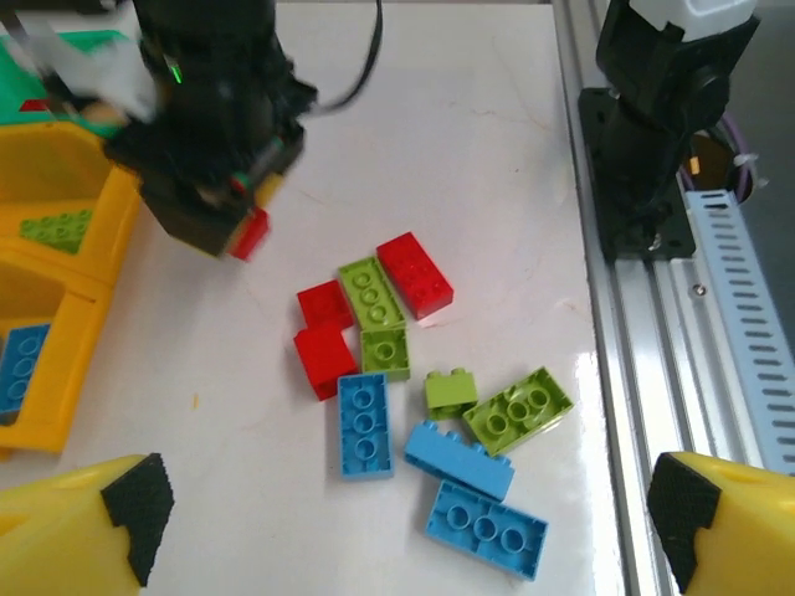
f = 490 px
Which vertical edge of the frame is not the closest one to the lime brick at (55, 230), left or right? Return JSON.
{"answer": "right"}
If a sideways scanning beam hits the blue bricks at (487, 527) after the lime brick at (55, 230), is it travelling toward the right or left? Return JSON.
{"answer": "right"}
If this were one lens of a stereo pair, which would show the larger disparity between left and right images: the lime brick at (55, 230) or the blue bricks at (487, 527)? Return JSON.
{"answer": "the blue bricks"}
